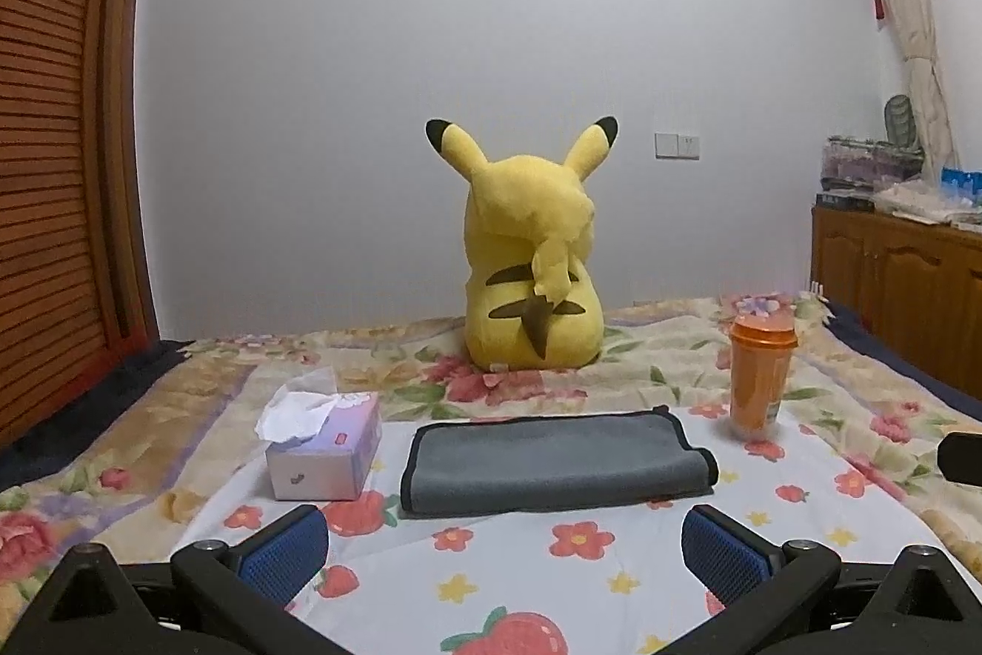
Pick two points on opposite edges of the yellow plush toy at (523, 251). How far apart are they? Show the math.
Actual size: about 35.2 cm
Edge pixels: (522, 155), (526, 367)
Size in the image = sqrt((526 - 522)^2 + (367 - 155)^2) = 212 px
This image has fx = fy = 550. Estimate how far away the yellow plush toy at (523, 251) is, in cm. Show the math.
Depth = focal length * actual size / size in the image = 550 * 35.2 / 212 = 91.3 cm
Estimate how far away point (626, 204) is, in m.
1.86
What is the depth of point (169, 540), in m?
0.45
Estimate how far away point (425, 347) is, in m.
1.06
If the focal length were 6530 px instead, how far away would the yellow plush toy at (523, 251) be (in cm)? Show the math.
Depth = focal length * actual size / size in the image = 6530 * 35.2 / 212 = 1084.2 cm
